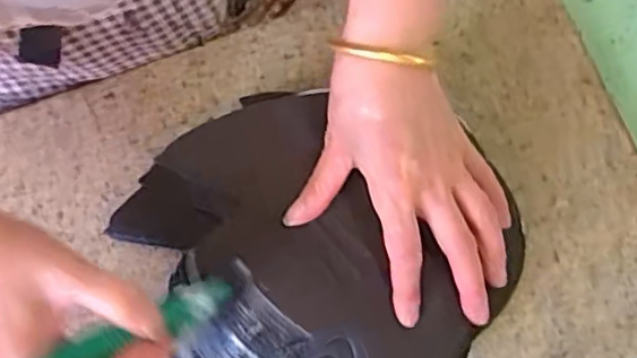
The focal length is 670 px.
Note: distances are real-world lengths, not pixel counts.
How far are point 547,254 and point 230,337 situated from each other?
205mm

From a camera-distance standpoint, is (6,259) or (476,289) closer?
(6,259)

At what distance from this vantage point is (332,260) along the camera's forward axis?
386 millimetres

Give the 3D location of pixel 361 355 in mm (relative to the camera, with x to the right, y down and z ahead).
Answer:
(24, 101, 376)

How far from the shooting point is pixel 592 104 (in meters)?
0.456

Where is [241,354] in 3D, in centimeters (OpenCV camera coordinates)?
(-4.4, 10.0, 37.5)

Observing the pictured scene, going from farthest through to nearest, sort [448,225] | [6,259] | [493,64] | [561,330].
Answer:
[493,64], [561,330], [448,225], [6,259]

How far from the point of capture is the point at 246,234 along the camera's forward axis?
0.394m

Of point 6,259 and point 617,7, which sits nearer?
point 6,259

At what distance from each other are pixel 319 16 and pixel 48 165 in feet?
0.701

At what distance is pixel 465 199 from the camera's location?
0.368m

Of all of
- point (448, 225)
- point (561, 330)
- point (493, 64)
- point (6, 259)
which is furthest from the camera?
point (493, 64)

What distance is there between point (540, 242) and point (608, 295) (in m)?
0.052

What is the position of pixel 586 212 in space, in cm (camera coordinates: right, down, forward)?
(17.0, 2.2, 43.4)

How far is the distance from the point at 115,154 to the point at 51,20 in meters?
0.213

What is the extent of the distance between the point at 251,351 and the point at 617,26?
1.142 feet

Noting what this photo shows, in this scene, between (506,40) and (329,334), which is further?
(506,40)

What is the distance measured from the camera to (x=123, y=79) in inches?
18.41

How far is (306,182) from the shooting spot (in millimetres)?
386

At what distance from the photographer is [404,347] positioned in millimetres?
379

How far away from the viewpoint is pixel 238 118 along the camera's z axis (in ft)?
1.380

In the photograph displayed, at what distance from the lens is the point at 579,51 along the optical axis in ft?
1.539
